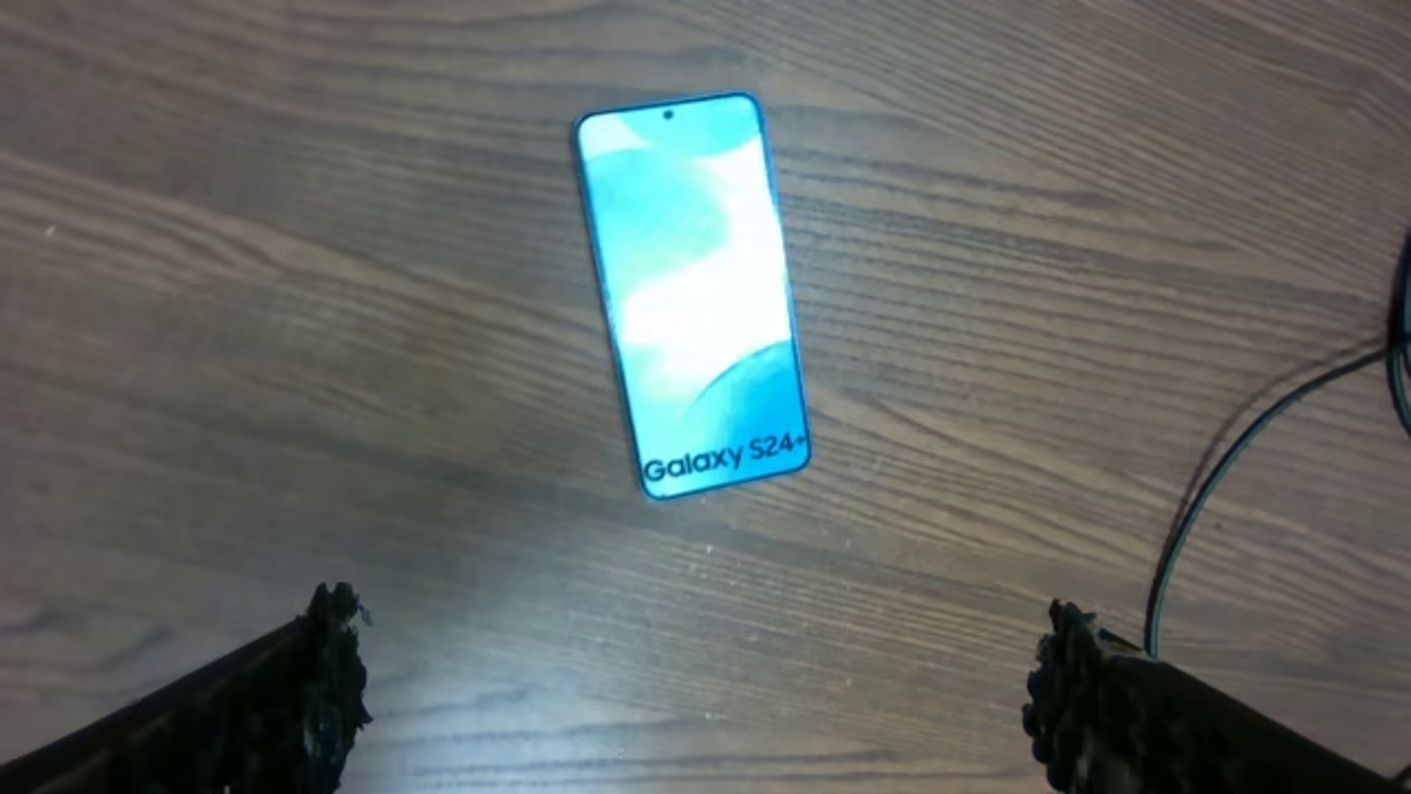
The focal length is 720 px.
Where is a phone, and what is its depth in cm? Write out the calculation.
Position in the image: (673, 155)
Edge pixels: (663, 101), (732, 483)
Apparent size = √((732 − 663)² + (483 − 101)²) = 388 px
Actual size ≈ 15.6 cm
Depth = focal length × actual size / apparent size = 720 × 15.6 / 388 = 28.9 cm
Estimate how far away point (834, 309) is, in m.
0.312
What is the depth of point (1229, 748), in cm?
6.3
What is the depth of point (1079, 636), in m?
0.087
